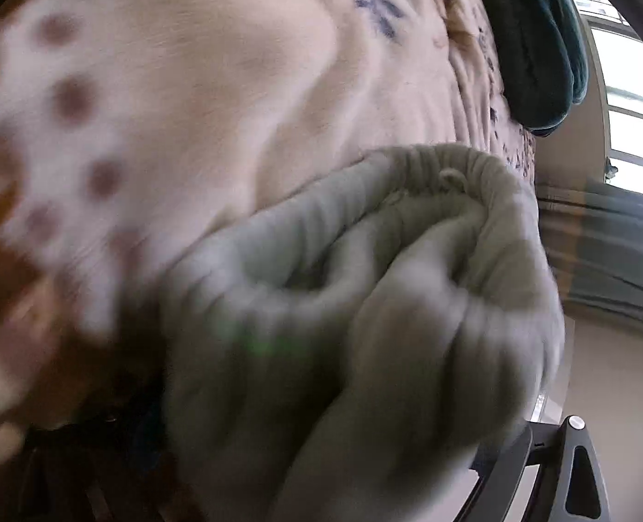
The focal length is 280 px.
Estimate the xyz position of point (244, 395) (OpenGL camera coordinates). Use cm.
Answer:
(-1.9, -3.3, -6.3)

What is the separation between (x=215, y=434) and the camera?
59mm

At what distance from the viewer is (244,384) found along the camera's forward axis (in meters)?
0.06

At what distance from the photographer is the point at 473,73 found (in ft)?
0.84

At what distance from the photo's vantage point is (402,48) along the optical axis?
15.0 centimetres

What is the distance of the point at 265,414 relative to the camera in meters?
0.06

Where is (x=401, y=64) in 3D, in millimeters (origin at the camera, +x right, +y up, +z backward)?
(55, 131, -150)

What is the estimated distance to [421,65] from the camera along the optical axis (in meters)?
0.17

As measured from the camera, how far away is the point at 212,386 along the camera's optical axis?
0.06 metres

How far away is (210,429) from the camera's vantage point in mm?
59

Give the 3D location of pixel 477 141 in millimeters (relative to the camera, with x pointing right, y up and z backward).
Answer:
(197, 151, -295)

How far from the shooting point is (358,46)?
11.5 centimetres
